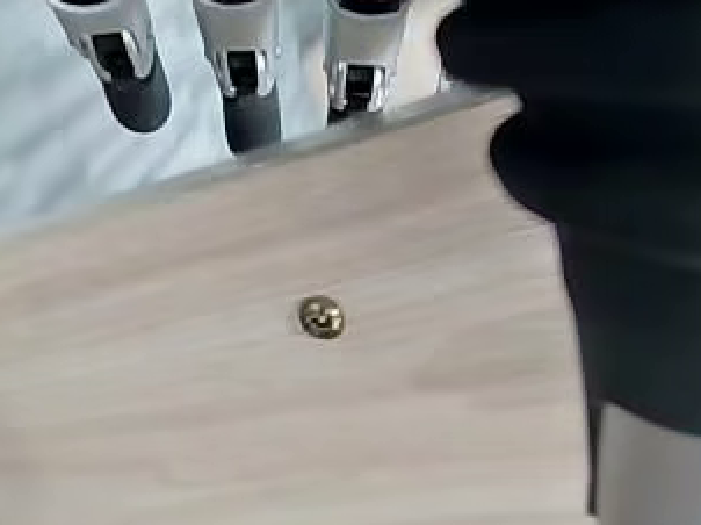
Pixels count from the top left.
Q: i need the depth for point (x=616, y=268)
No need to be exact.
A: 6 centimeters
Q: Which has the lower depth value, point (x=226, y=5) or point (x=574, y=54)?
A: point (x=574, y=54)
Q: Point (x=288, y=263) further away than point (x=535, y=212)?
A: yes
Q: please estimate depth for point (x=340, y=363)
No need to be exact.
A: 15 centimeters
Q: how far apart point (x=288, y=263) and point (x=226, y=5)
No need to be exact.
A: 5 centimeters
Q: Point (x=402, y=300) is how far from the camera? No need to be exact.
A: 14 centimeters
